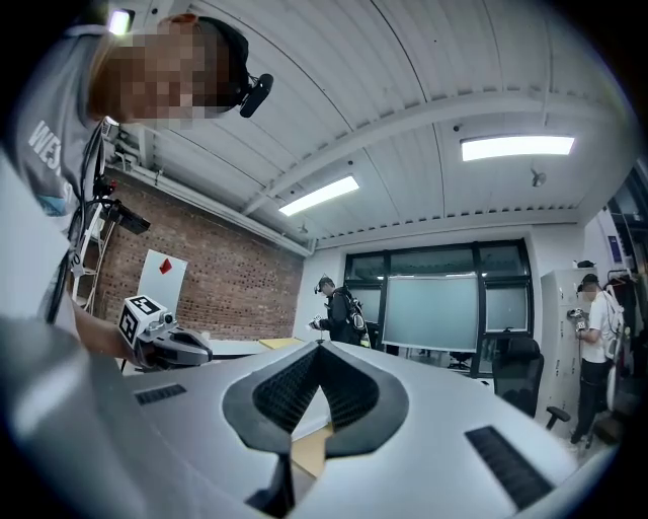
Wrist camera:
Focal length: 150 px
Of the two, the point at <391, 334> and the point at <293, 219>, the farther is the point at <293, 219>.
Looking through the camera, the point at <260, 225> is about 2.7 meters away.
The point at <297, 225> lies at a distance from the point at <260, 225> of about 0.8 meters.
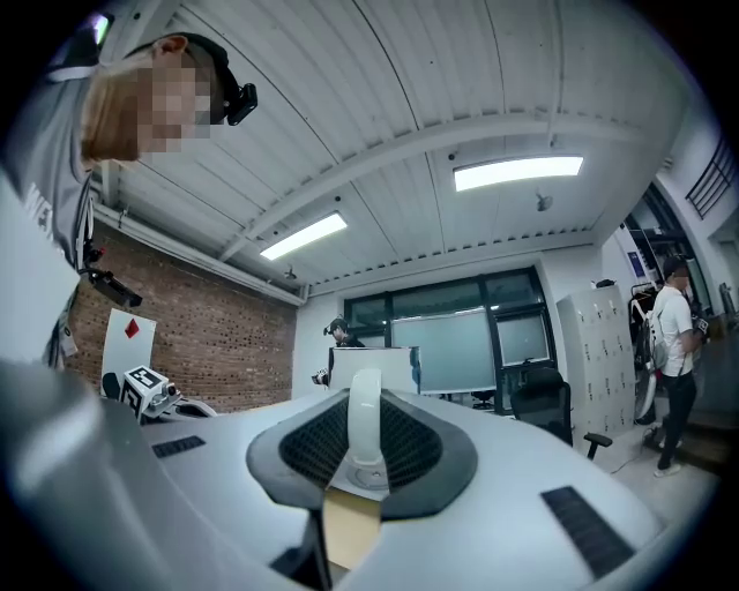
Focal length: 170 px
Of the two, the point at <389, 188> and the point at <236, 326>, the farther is the point at <236, 326>.
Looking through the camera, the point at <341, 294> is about 3.5 meters away.
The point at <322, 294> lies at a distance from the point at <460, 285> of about 2.7 meters.
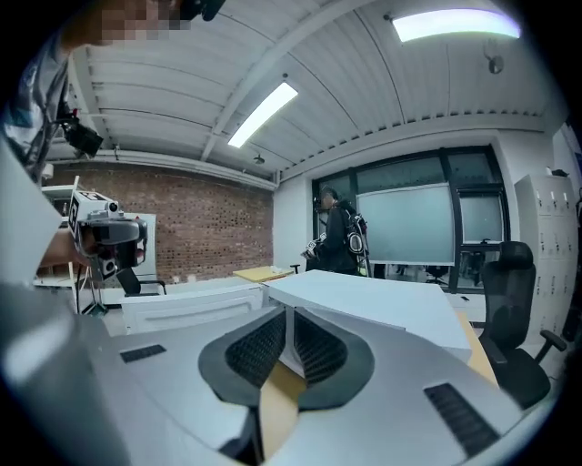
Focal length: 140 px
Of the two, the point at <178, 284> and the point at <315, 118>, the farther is the point at <178, 284>.
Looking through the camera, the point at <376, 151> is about 1.8 meters away.
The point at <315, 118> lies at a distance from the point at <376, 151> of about 1.1 meters.
